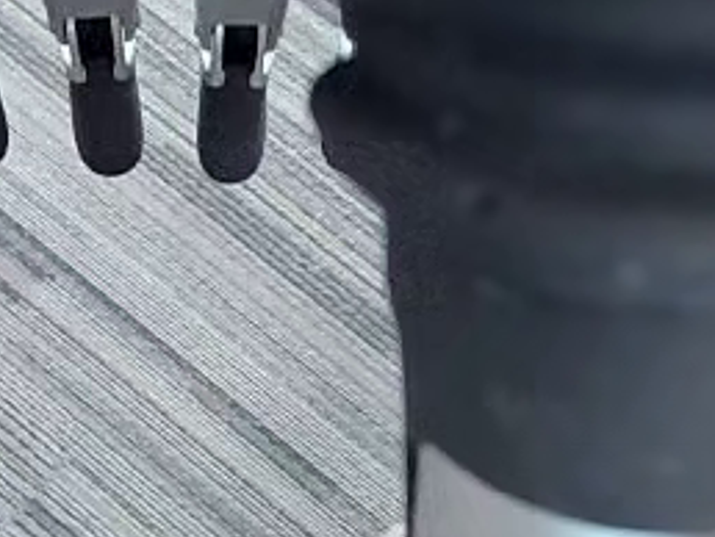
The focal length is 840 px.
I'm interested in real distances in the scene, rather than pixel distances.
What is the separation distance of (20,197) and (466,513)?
550mm

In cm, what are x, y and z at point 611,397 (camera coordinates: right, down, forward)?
(1.4, 0.8, 5.2)

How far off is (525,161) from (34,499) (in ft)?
1.619

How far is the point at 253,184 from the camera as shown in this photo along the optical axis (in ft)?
2.070

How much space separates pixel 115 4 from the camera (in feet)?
0.496

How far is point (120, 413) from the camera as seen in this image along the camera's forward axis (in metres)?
0.518

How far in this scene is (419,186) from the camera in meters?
0.054

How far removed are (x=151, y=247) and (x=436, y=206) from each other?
21.40 inches

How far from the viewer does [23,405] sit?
19.50 inches

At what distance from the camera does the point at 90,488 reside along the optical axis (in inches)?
19.34

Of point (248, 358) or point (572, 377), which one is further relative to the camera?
point (248, 358)

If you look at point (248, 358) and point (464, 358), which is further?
point (248, 358)

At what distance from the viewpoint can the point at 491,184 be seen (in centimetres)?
5.0

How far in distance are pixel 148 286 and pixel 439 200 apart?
1.742 feet

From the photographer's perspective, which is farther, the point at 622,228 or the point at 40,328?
the point at 40,328

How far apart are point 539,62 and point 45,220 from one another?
1.816ft

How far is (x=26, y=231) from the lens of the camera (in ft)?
1.785

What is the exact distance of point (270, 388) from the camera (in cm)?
56.7

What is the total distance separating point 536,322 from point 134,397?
50.5 centimetres

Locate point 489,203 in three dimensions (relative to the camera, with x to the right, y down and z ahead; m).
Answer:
(0.007, -0.004, 0.051)

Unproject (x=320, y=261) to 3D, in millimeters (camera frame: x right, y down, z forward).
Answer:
(-28, -5, 626)
